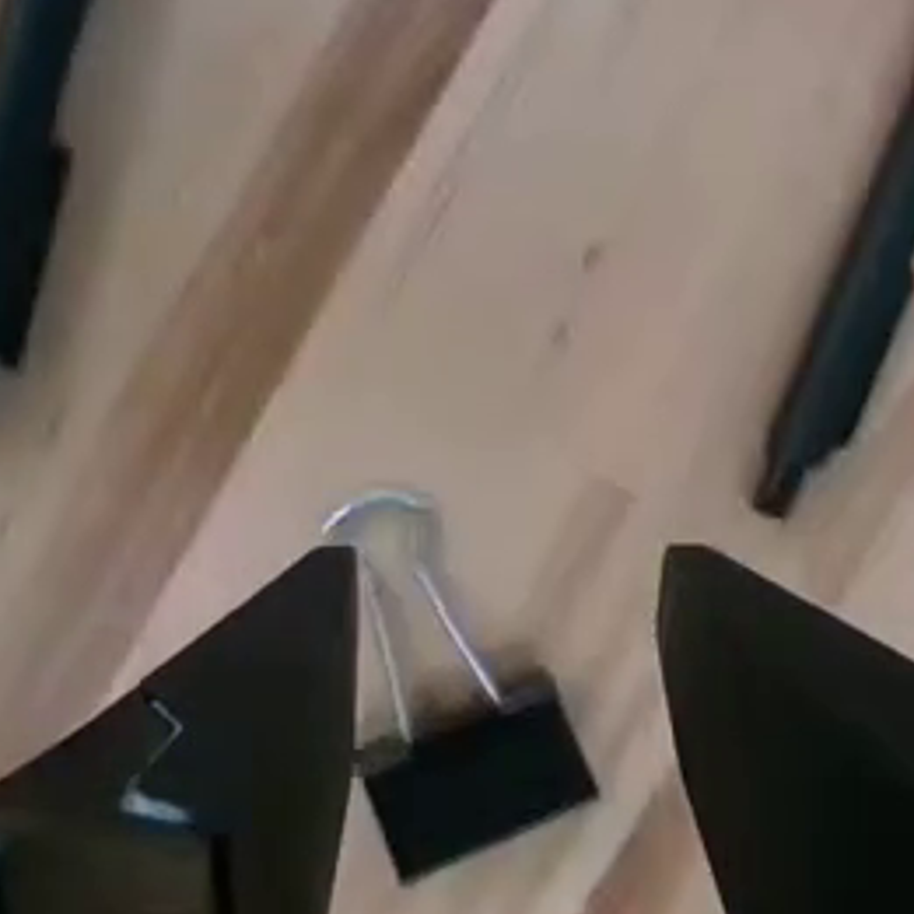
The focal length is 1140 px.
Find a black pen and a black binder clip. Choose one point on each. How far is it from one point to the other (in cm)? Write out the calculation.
Black pen: pixel (852, 330), depth: about 16.7 cm
Black binder clip: pixel (471, 779), depth: about 16.9 cm
Difference across the image: about 8.7 cm
Depth difference = 16.9 - 16.7 = 0.2 cm
Straight-line distance = sqrt(difference across the image^2 + depth difference^2) = sqrt(8.7^2 + 0.2^2) = 8.7 cm
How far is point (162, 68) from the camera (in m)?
0.15
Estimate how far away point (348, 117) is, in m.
0.15
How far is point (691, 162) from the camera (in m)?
0.16
